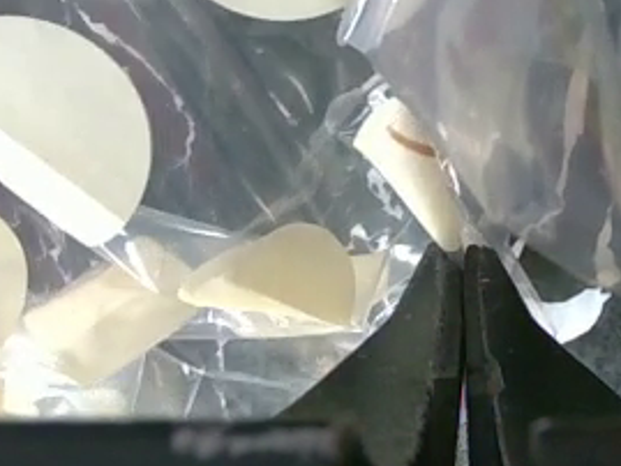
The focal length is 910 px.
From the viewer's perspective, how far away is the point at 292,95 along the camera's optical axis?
153mm

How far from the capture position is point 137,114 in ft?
0.509

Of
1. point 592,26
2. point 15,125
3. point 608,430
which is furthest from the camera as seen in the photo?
point 15,125

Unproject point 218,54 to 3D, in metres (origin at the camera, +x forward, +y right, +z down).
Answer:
(0.153, -0.015, -0.030)

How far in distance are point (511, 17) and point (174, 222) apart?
0.064 meters

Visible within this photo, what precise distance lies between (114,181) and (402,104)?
0.158 feet

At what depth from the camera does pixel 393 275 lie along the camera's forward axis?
5.96 inches

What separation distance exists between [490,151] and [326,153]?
0.028 m

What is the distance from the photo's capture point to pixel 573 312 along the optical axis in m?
0.156

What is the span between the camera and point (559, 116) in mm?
135

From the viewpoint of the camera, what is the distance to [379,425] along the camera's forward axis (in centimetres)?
8.0

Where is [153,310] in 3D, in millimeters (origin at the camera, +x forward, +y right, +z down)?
(158, -25, 12)

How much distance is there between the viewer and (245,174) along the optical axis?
6.10 inches

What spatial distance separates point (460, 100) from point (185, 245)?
2.00 inches

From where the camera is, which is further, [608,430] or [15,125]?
[15,125]

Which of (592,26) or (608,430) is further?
(592,26)

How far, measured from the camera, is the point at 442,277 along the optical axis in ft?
0.423

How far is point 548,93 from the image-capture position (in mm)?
134

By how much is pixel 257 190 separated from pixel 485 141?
39mm

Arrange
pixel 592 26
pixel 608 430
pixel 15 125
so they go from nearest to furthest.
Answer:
pixel 608 430, pixel 592 26, pixel 15 125

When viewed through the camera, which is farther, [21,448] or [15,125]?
[15,125]

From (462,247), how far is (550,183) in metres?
0.017

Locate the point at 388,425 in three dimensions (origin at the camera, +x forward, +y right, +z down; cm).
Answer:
(8.0, 0.7, 1.7)
